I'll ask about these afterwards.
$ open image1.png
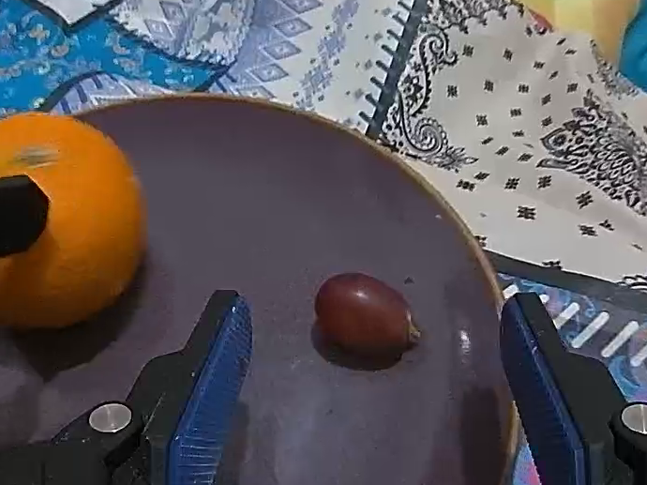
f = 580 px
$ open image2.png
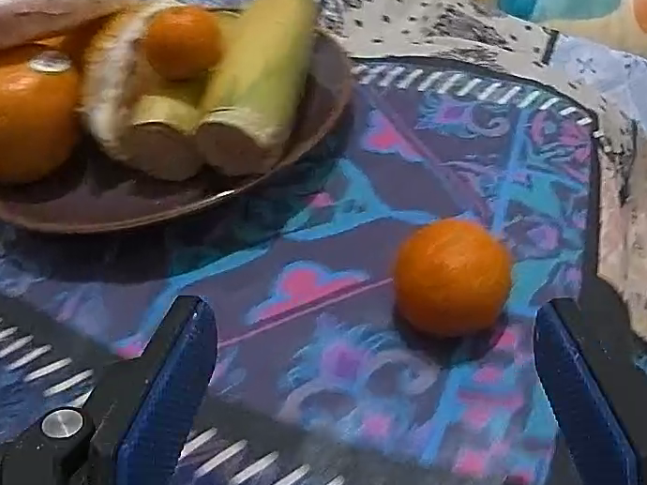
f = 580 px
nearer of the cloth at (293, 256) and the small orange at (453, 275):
The small orange.
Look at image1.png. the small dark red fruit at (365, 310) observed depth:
14.9 cm.
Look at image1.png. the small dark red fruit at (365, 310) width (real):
3.0 cm.
